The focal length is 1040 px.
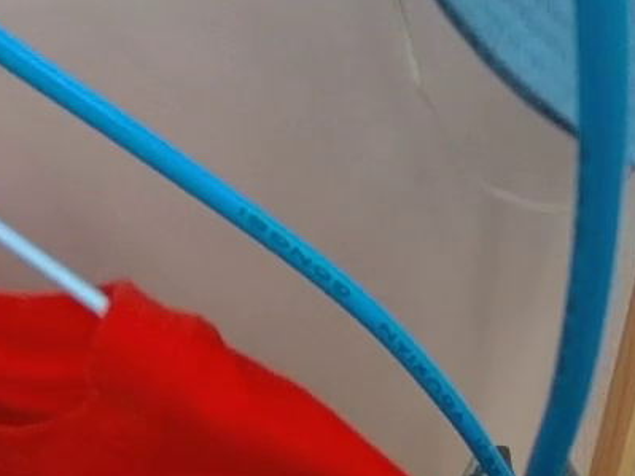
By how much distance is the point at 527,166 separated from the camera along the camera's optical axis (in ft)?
1.777

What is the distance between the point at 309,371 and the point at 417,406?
0.082 meters

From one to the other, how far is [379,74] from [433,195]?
0.079 meters

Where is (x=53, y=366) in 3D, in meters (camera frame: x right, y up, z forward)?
(-0.064, -0.033, 0.274)

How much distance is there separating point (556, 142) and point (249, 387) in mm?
349

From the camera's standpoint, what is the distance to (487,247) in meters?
0.572

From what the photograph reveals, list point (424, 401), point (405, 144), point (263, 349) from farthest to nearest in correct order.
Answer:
point (424, 401)
point (263, 349)
point (405, 144)

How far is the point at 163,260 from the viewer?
0.537 metres

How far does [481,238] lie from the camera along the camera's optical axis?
1.859ft

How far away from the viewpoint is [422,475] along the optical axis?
68.7 cm

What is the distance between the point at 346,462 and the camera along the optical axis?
21.6 cm

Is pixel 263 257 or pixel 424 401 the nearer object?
pixel 263 257

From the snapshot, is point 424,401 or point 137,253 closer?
point 137,253

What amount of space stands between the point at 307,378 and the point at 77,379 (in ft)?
1.133

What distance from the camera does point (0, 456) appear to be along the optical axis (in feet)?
0.966

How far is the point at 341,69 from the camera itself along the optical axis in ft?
1.604

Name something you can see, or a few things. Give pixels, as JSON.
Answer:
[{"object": "blue cable", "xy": [592, 177]}]

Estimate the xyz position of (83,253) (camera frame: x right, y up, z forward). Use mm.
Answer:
(-108, -9, 526)
